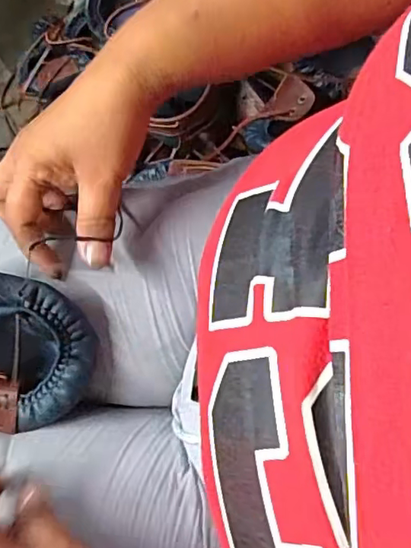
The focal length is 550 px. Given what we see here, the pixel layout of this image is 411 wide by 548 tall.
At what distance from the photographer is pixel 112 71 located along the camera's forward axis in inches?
11.62

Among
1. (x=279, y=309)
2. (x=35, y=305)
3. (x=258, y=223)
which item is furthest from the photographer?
(x=35, y=305)

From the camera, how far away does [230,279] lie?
250 mm

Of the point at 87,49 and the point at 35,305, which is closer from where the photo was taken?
the point at 35,305

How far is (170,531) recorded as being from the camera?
30.3cm

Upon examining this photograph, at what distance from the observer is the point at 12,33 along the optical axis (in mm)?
905

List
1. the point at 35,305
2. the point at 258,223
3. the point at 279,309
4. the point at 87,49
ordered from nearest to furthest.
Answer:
1. the point at 279,309
2. the point at 258,223
3. the point at 35,305
4. the point at 87,49

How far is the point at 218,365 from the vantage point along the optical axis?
0.246 m

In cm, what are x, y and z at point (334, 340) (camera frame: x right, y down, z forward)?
(4.2, 2.2, 18.6)

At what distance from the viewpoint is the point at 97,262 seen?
31.8 cm

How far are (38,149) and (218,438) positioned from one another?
18.5cm

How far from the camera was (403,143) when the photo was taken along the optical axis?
16.7 cm

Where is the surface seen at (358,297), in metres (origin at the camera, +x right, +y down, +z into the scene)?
(0.046, 0.007, 0.173)

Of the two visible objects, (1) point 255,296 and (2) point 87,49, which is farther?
(2) point 87,49

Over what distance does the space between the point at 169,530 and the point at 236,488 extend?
0.094 m

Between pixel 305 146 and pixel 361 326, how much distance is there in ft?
0.421

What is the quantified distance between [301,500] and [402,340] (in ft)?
0.270

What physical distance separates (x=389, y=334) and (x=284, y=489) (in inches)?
3.34

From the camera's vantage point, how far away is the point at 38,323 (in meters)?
0.320

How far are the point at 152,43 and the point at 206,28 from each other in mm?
30

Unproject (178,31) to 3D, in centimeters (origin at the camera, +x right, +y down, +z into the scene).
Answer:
(-1.5, -13.0, 28.6)

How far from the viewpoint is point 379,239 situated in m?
0.167
